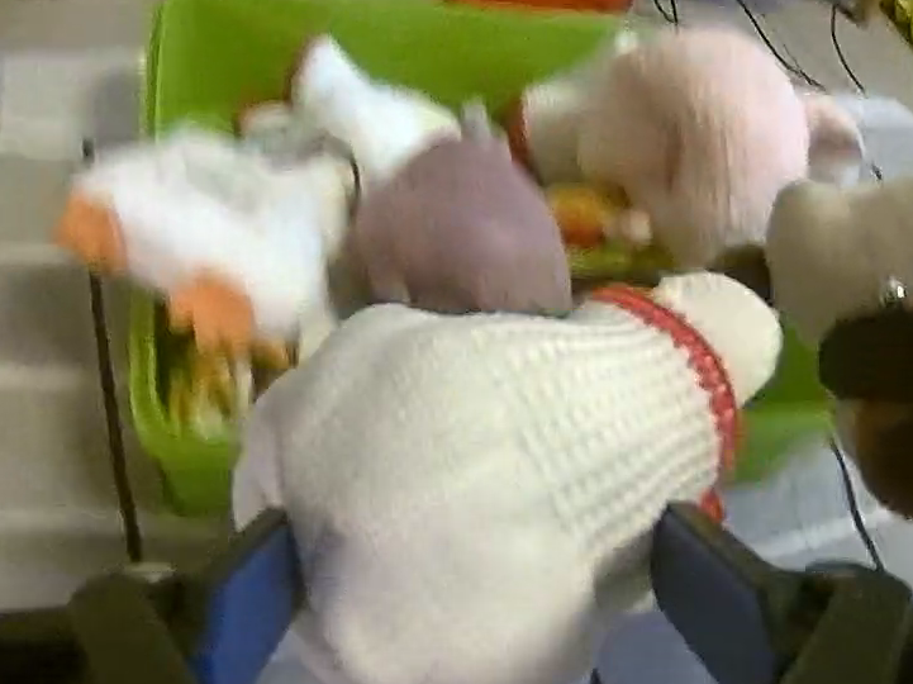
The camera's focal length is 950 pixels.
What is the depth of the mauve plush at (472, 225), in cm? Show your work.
Actual span ≈ 6.0 cm
Edge pixels: (354, 224), (558, 226)
Span in pixels = √((558 - 354)² + (226 - 224)²) = 204 px
Depth = focal length · actual span / span in pixels = 950 · 6.0 / 204 = 27.9 cm
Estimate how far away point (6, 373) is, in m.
0.30
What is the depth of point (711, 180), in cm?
29.4
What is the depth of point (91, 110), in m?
0.39
